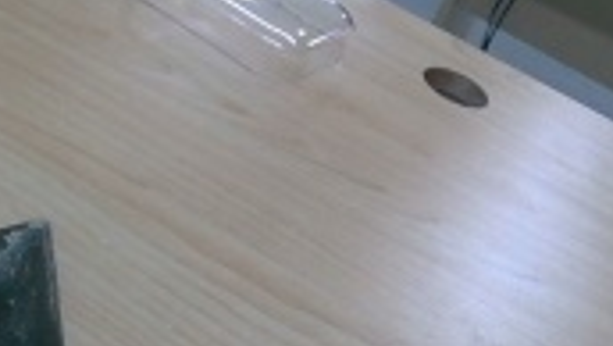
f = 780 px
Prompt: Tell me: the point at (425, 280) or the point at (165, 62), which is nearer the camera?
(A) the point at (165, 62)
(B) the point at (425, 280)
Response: B

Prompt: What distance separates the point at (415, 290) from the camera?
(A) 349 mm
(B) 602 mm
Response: A

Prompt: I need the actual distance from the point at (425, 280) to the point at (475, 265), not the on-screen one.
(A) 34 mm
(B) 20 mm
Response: A

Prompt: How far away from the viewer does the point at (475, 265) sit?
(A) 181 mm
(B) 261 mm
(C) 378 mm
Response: C

